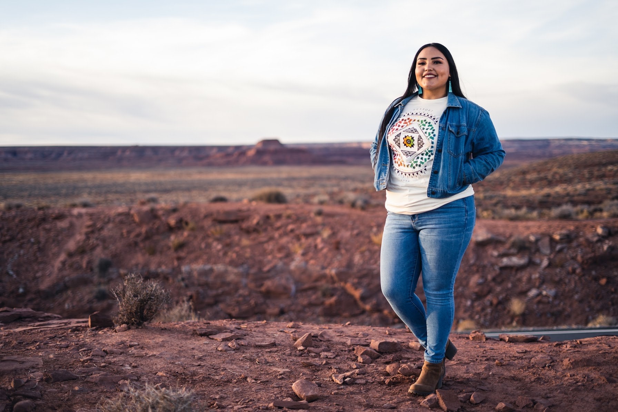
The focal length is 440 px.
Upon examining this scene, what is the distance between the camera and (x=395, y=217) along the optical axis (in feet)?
9.61

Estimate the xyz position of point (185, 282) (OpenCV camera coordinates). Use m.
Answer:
(-3.36, 2.09, 12.02)

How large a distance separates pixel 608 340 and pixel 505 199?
15.1 metres

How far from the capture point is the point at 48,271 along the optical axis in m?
12.5

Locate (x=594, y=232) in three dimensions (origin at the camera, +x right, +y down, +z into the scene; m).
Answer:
(7.26, 0.67, 11.23)

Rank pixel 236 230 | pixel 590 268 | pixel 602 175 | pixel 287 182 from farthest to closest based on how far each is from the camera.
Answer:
pixel 287 182
pixel 602 175
pixel 236 230
pixel 590 268

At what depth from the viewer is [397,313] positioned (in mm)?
3059

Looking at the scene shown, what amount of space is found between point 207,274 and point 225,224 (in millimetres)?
2006

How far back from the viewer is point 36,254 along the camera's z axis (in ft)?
42.5

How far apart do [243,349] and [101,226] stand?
11.6 meters

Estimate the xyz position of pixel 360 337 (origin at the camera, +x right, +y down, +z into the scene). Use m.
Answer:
(0.51, 1.31, 4.41)

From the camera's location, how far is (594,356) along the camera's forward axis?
11.4ft

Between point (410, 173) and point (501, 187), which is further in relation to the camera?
point (501, 187)

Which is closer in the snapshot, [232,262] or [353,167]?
[232,262]

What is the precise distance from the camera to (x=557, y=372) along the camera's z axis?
3.28 meters

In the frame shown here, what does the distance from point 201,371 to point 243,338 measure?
92cm

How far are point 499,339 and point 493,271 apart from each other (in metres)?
6.96

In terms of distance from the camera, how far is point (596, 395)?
284 centimetres

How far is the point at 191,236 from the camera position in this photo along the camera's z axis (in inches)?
524

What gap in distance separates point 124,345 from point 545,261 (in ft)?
33.7

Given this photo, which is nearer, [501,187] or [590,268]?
[590,268]

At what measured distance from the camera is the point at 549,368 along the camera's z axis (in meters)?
3.38

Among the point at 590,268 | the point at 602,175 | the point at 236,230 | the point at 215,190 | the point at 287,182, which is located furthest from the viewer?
the point at 287,182
